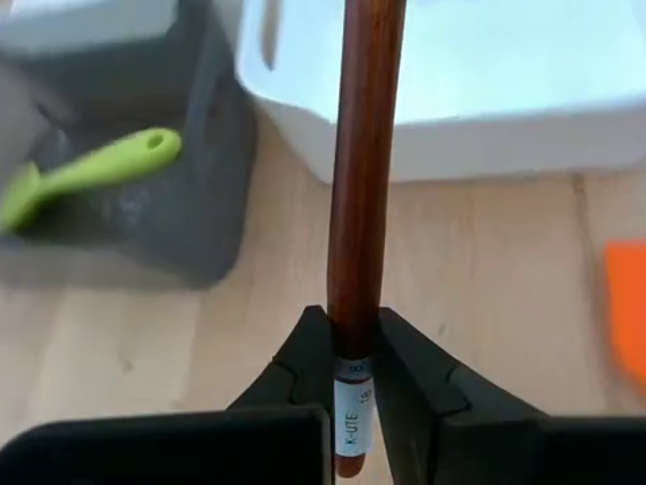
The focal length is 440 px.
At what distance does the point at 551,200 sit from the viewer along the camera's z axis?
21.4 centimetres

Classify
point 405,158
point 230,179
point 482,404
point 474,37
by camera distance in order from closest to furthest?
1. point 482,404
2. point 405,158
3. point 230,179
4. point 474,37

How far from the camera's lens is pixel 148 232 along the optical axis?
16.3 cm

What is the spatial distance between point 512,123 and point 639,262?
0.09 m

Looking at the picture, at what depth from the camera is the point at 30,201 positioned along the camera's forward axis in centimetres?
23.6

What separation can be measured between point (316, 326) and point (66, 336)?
0.703 ft

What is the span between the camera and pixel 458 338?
0.20m

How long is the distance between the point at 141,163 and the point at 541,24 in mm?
238

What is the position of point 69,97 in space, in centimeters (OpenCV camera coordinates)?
(-17.0, -9.7, 28.6)

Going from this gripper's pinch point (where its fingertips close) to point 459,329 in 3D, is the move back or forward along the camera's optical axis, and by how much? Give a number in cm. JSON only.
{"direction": "forward", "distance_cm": 9.1}

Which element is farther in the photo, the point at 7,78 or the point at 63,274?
the point at 7,78

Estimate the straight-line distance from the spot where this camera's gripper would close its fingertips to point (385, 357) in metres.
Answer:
0.03

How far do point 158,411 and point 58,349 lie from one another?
0.08 m

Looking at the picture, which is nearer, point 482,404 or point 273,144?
point 482,404

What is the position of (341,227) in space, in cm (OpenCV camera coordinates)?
(0.4, -0.3, 8.7)

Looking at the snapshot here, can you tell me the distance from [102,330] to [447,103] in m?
0.23

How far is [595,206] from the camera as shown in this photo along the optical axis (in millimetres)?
208

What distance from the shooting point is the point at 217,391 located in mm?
213

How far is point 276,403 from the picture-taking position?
0.06m

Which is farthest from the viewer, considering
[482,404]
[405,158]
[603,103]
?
[405,158]

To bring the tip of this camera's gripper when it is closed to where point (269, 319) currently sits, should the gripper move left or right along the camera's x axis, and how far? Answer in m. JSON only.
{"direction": "left", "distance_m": 0.035}

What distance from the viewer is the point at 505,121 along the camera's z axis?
0.17 m

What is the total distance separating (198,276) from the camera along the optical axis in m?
0.21

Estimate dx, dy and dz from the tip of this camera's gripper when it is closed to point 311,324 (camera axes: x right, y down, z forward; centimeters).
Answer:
(-1.0, -0.3, -1.7)

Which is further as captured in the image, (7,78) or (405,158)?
(7,78)

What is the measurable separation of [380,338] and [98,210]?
0.745 ft

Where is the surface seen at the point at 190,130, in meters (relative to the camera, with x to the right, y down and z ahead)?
(-0.055, -0.047, 0.180)
